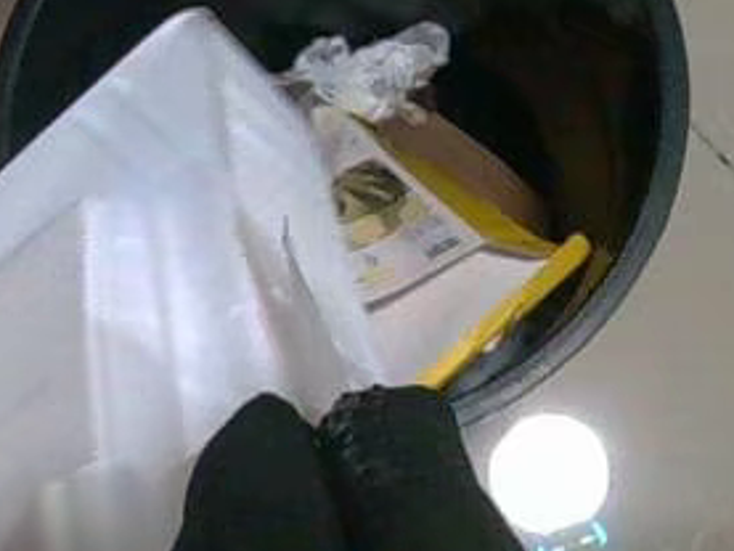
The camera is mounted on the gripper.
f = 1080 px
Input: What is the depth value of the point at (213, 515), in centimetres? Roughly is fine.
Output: Roughly 7 cm
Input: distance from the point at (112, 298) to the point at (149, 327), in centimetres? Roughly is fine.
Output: Roughly 1 cm
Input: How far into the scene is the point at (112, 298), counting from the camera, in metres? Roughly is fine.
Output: Roughly 0.15 m
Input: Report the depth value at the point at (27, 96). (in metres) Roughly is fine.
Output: Roughly 0.42 m
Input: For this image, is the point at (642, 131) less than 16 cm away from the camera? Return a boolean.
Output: False
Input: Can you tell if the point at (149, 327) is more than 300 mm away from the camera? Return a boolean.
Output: False
